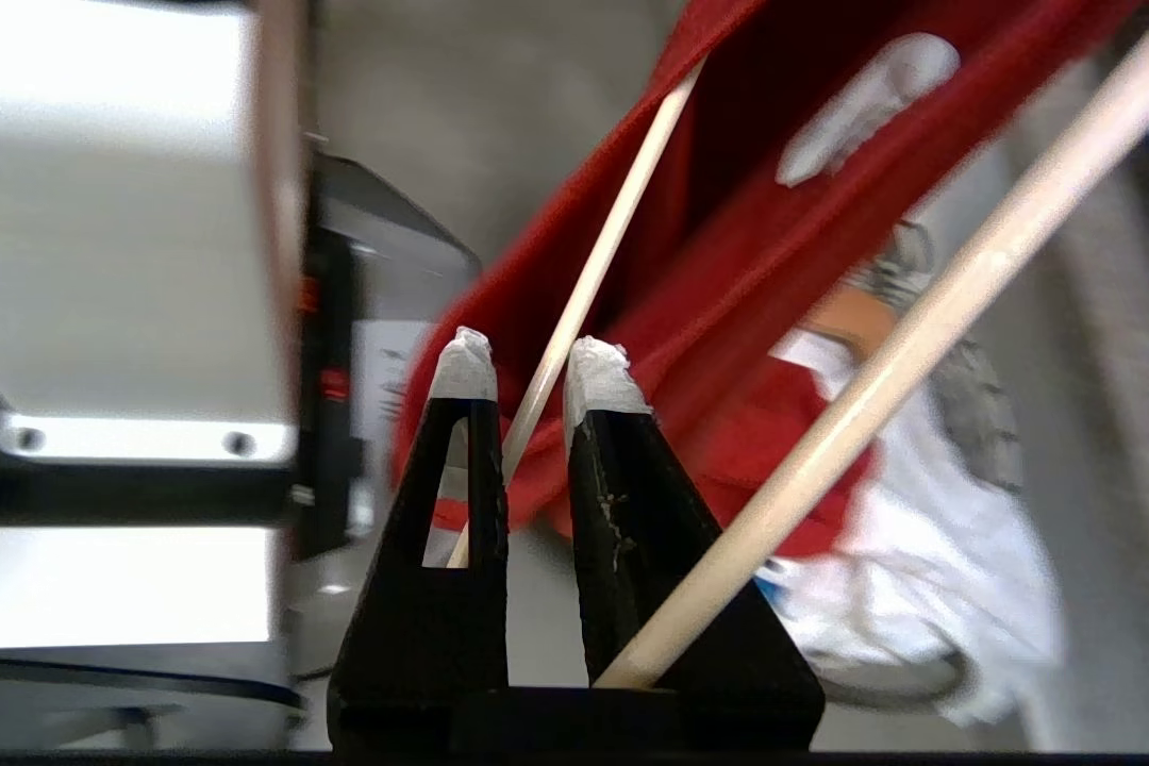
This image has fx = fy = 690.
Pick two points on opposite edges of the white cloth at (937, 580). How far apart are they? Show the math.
Physical size ≈ 17.3 cm
Edges: (850, 506), (1039, 667)
Size in pixels = √((1039 − 850)² + (667 − 506)²) = 248 px
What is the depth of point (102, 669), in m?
0.293
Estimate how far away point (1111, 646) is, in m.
0.670
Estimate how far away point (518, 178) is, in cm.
91.2
